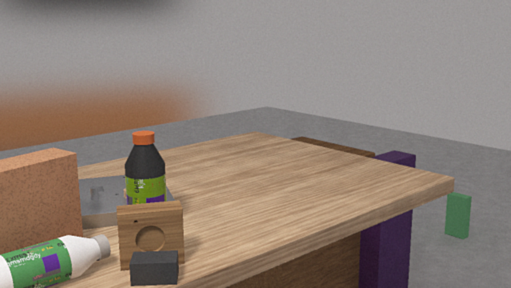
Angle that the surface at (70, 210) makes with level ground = 90°
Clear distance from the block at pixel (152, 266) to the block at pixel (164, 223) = 0.9 cm
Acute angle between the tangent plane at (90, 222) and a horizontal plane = 90°
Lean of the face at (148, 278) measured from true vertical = 0°
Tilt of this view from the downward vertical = 76°
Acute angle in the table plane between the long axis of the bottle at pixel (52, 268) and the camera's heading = 47°
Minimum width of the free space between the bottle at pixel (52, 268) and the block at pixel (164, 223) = 1.0 cm
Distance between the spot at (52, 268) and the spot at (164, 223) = 13.8 cm
